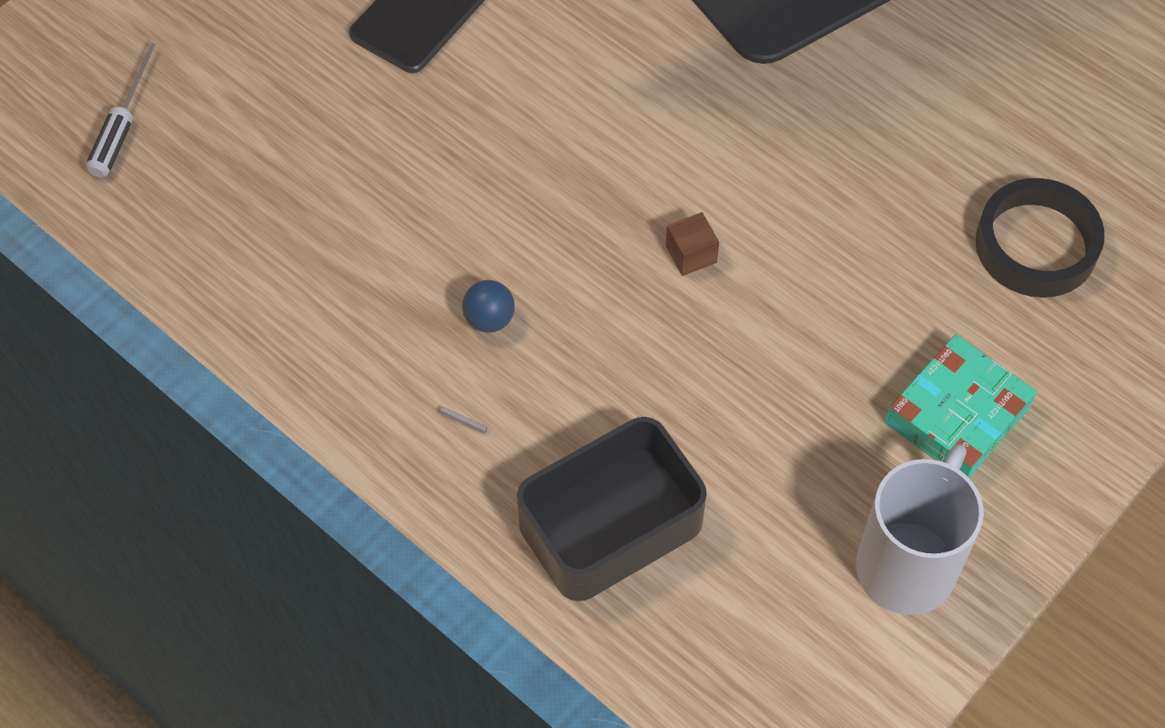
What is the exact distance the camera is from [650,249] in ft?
4.78

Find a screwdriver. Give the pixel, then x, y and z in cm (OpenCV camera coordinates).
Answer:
(114, 132), at (-37.2, -18.4, 148.7)

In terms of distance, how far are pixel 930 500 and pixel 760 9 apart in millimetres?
477

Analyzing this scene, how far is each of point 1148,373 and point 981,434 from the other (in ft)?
0.50

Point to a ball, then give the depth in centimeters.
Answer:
(488, 306), 138.8 centimeters

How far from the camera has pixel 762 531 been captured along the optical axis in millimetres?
1340

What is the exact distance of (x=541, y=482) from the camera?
131.8 centimetres

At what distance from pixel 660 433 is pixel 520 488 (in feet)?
0.35

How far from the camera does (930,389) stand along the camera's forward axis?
1364 mm

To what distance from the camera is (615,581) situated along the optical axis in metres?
1.32

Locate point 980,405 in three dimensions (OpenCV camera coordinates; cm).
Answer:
(28.9, 3.0, 135.8)

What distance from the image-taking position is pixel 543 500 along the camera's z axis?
134.4 centimetres

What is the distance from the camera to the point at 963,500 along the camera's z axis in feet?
4.15

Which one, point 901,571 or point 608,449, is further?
point 608,449

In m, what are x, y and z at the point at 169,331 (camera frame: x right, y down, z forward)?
(-0.314, -0.025, 1.421)

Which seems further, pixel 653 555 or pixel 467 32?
pixel 467 32

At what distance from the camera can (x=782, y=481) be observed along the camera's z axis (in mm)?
1359

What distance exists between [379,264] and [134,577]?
32.7 cm

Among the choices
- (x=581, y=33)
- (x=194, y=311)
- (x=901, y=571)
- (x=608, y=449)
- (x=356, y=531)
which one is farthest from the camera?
(x=581, y=33)
